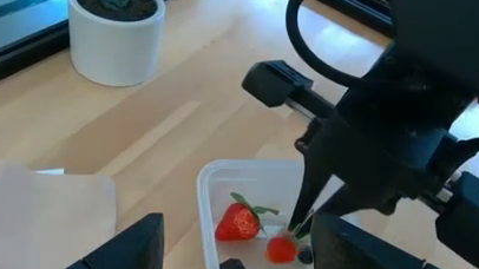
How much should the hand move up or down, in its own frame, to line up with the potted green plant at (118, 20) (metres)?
up 0.062 m
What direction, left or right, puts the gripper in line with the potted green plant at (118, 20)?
left
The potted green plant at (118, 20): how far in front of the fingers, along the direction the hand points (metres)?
0.302 m
